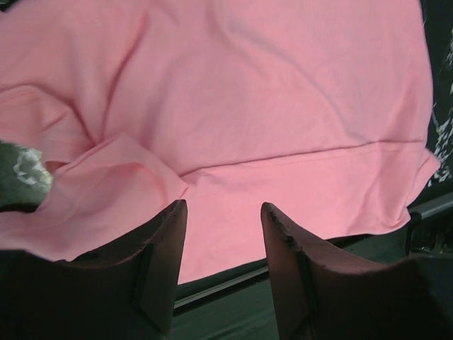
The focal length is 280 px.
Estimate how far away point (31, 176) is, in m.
0.210
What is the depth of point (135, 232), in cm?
9.7
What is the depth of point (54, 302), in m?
0.044
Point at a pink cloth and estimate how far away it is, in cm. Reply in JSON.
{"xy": [227, 106], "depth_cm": 25.7}
